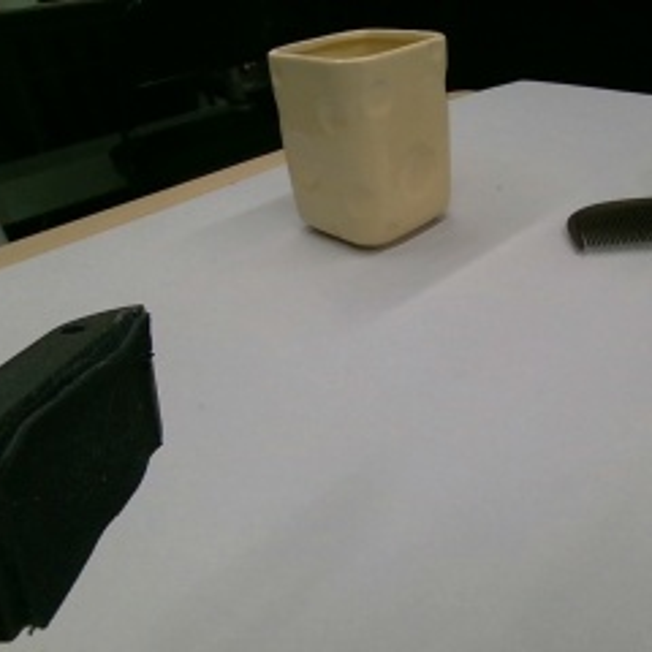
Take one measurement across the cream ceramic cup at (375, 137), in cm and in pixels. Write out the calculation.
True span ≈ 9.7 cm
Edges: (283, 140), (446, 136)
Span in the image = √((446 − 283)² + (140 − 136)²) = 163 px
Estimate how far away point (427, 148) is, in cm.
34.7
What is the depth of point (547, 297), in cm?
30.7
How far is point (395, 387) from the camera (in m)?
0.26
